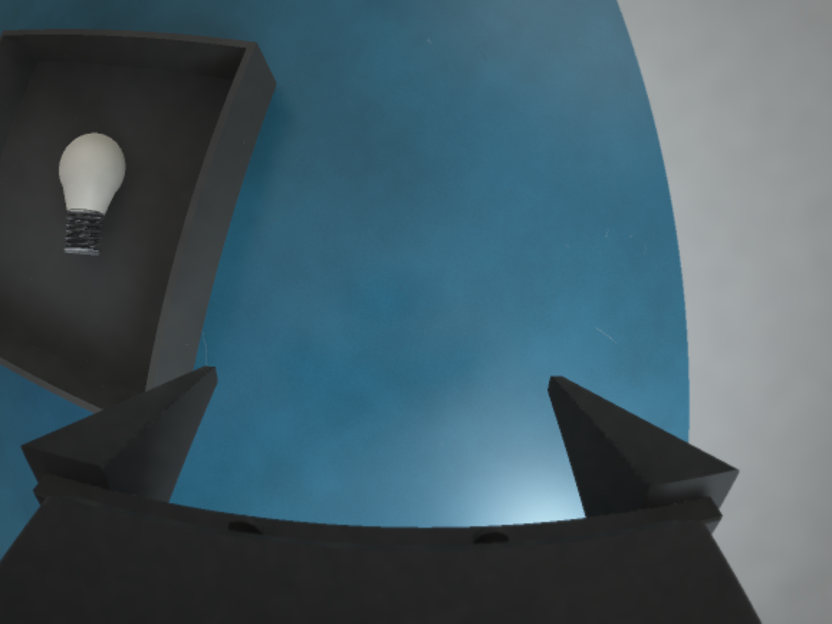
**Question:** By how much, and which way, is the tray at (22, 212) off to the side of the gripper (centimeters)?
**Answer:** Left by 18.2 cm

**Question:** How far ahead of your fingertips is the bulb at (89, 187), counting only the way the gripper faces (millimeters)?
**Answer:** Around 54 mm

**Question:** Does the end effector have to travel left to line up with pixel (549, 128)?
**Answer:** No

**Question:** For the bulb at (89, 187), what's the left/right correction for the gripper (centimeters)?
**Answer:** Left by 11.7 cm

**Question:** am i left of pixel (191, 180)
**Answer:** No

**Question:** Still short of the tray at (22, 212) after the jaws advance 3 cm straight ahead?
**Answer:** Yes

